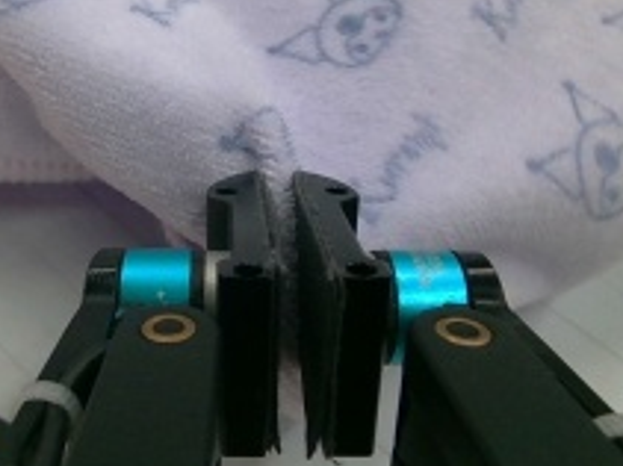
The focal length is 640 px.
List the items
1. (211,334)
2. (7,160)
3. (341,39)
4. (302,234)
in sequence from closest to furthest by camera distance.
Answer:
(211,334) → (302,234) → (7,160) → (341,39)

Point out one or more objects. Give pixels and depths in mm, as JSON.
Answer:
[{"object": "towel", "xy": [296, 4], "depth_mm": 152}]

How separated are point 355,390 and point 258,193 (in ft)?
0.106

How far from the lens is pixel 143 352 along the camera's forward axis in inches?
2.60

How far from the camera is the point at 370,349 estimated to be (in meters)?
0.080

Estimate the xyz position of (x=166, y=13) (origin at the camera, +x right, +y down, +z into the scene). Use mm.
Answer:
(-29, -44, 124)

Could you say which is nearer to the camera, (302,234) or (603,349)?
(302,234)

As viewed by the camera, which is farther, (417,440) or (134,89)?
(134,89)

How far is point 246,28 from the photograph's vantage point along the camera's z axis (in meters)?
0.143

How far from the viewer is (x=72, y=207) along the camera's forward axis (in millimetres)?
147

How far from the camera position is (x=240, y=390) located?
3.17 inches

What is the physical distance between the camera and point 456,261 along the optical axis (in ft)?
0.290

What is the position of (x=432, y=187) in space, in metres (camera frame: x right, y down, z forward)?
(0.023, -0.009, 0.130)

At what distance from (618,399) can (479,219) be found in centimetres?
6.1

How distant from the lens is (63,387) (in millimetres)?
65

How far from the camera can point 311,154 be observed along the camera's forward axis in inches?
5.04

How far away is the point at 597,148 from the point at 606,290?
0.159 ft

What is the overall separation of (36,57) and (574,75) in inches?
4.76
